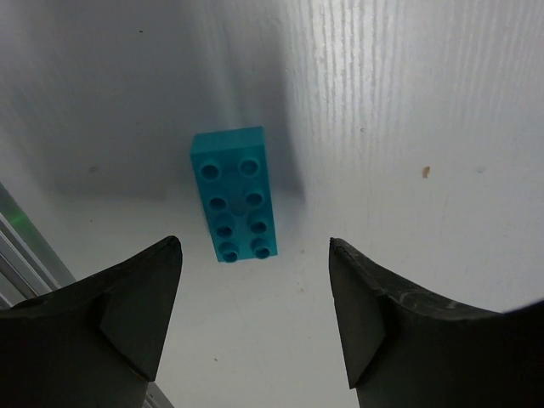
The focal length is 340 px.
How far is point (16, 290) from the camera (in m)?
0.204
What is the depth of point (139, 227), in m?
0.180
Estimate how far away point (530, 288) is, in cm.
23.3
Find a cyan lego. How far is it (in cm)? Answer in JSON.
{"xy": [229, 157], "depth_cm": 13.7}
